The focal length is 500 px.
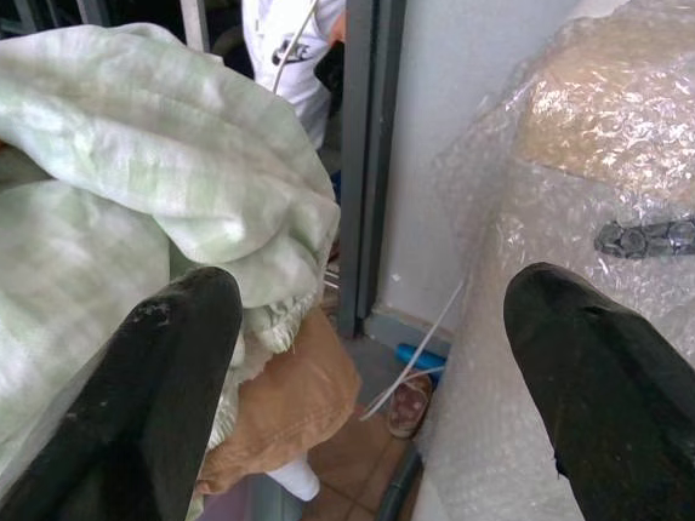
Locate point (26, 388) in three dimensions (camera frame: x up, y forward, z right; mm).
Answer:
(-42, 156, -106)

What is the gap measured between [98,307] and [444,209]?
228 mm

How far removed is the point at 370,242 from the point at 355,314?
0.183 meters

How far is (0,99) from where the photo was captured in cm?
16.2

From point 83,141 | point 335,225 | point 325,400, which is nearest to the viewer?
point 83,141

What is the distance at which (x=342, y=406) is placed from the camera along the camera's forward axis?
332 mm

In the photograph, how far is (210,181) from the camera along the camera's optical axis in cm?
18.5

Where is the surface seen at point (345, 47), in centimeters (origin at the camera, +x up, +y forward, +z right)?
(36.9, 83.9, -0.3)

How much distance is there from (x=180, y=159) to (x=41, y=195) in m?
0.061

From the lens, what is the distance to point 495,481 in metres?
0.341

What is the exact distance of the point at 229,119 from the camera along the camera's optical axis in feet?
0.791

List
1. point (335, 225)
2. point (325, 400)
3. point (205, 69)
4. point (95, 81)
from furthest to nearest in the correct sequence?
point (325, 400)
point (335, 225)
point (205, 69)
point (95, 81)

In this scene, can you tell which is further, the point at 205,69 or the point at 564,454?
the point at 205,69

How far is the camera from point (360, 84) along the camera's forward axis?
0.807 m

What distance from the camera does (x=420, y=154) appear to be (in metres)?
0.876

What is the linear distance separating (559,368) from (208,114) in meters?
0.198

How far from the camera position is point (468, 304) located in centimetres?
32.3

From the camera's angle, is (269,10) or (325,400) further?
(269,10)

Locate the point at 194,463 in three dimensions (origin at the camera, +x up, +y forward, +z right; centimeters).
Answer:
(-3.3, 7.8, -2.5)

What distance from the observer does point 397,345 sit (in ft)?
3.483

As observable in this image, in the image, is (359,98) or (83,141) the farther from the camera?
(359,98)

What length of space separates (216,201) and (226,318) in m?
0.097

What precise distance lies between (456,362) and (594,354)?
284 mm
